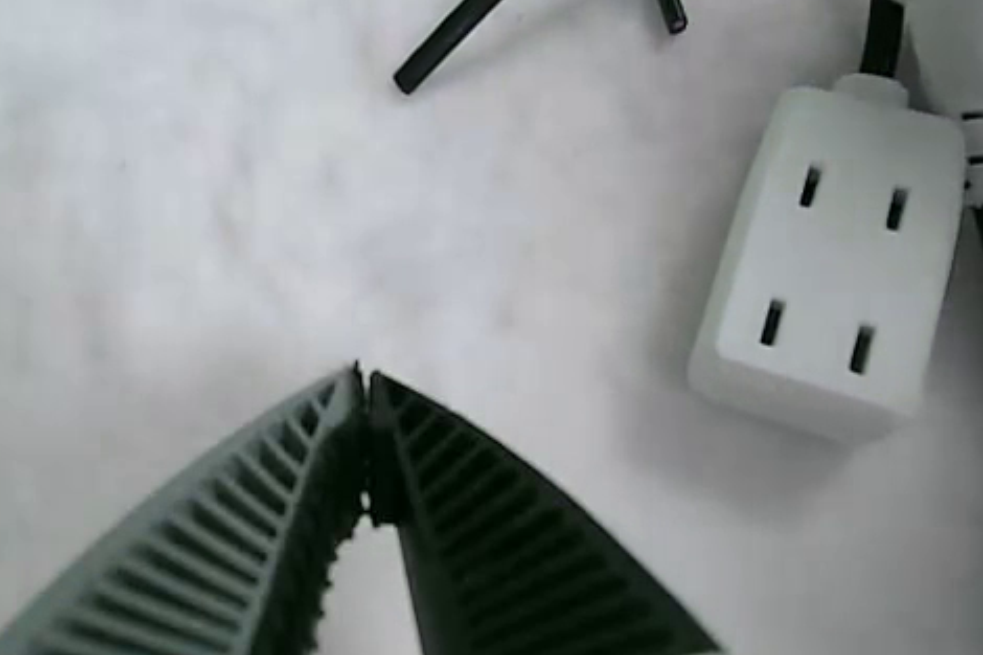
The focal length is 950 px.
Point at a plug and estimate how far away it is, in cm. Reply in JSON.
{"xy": [820, 321], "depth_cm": 12.5}
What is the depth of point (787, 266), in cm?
12.7
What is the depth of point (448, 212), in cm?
14.5
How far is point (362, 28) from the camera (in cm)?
15.5
